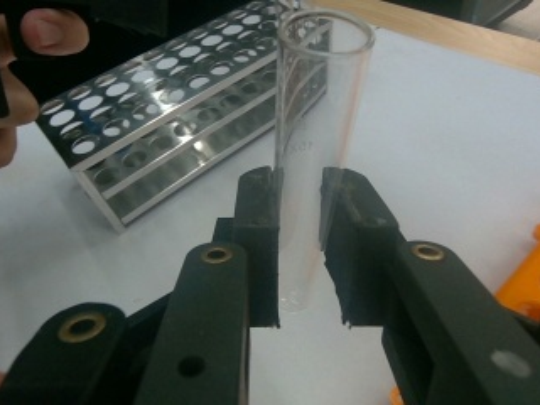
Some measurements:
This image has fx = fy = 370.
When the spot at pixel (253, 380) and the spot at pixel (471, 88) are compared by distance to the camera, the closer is the spot at pixel (253, 380).
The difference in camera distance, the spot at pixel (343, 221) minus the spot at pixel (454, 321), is 2.8 cm.
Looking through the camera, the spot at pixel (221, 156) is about 31.6 cm away.
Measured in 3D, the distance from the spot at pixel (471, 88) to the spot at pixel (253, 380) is 31.8 cm.
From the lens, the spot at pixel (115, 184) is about 26.3 cm away.
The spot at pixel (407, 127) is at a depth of 31.8 cm.
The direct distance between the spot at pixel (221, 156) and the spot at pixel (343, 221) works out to 24.4 cm.
